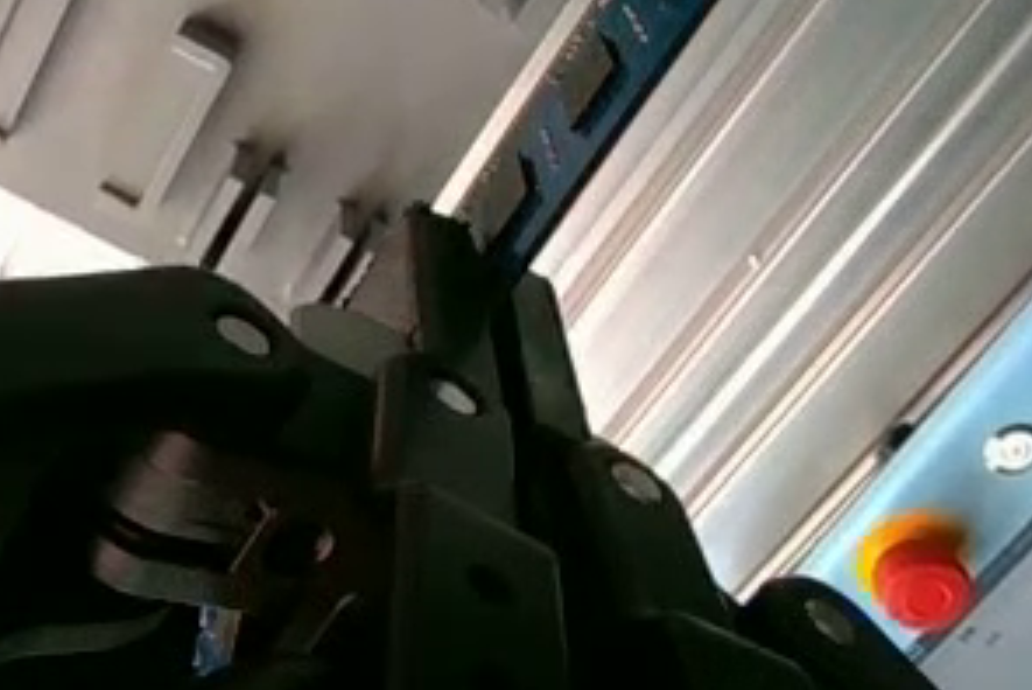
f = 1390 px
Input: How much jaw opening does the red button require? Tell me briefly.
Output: Just about 0.029 m.
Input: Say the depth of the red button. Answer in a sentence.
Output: I'd say 0.429 m.
